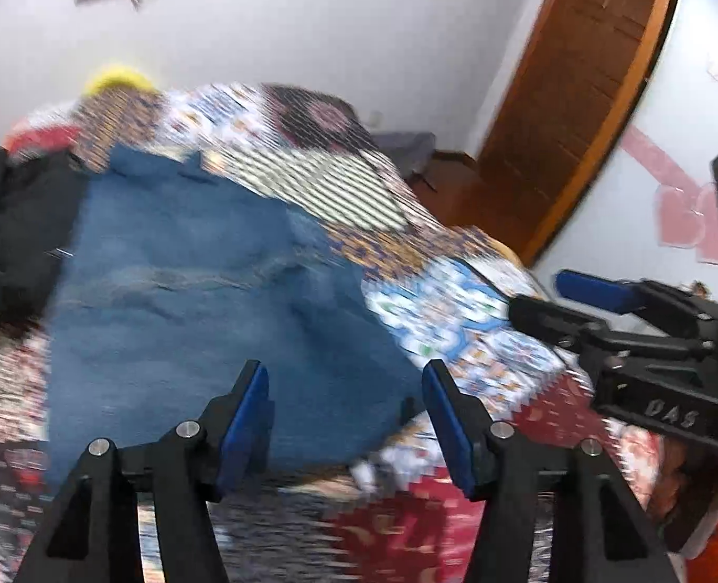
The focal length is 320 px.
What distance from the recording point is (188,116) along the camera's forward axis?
387mm

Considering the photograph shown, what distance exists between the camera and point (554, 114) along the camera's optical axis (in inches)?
54.11

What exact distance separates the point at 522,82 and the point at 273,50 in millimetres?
1456

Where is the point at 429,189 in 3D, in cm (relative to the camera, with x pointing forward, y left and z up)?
(161.7, -37.7, 54.0)

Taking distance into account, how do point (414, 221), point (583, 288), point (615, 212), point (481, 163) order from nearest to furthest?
1. point (583, 288)
2. point (414, 221)
3. point (615, 212)
4. point (481, 163)

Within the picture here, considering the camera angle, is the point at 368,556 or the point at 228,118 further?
the point at 228,118

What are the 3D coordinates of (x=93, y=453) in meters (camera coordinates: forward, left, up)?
(0.053, 0.067, -0.042)

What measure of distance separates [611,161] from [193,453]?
127.9 centimetres

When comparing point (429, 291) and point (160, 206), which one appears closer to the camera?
point (160, 206)

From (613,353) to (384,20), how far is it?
5.035 ft

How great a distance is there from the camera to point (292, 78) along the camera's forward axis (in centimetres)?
112.1

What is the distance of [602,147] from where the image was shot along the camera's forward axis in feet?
2.529

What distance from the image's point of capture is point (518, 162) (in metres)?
1.676

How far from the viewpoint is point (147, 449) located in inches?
2.42

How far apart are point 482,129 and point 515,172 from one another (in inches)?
15.02

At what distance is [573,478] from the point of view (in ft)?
0.183

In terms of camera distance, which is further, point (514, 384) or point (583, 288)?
point (514, 384)

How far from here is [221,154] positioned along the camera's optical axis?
1.297 ft

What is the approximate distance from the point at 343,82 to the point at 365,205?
1.138 metres

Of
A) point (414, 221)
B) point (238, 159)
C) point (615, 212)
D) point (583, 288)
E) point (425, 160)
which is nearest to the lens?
point (583, 288)

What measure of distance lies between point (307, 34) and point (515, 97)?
4.297 feet

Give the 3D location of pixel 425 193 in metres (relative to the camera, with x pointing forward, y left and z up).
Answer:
(1.577, -0.344, 0.502)

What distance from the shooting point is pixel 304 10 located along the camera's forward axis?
0.880 metres
